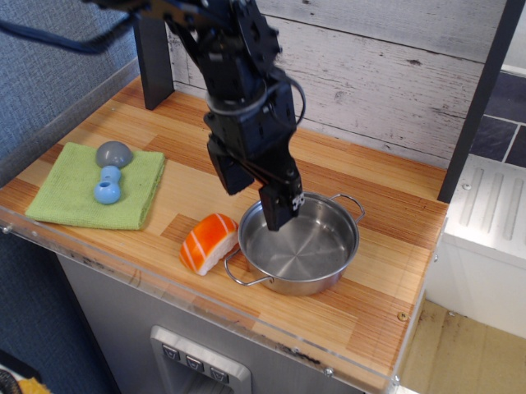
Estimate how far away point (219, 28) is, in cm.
26.5
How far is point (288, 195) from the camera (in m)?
0.335
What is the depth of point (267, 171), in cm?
33.0
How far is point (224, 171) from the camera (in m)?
0.392
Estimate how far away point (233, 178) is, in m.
0.402
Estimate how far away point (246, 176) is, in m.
0.411
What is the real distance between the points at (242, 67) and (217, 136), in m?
0.093
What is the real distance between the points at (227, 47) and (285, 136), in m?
0.083
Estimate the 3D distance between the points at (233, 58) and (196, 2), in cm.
5.3
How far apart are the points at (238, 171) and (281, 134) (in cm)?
6.8
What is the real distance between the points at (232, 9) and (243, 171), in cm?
16.5
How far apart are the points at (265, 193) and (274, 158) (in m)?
0.024
